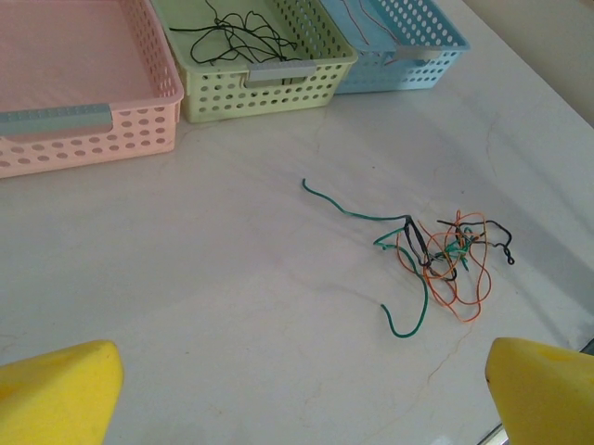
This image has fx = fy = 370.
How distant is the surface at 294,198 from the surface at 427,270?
16.6 centimeters
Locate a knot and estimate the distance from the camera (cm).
445,251, 41.7 centimeters
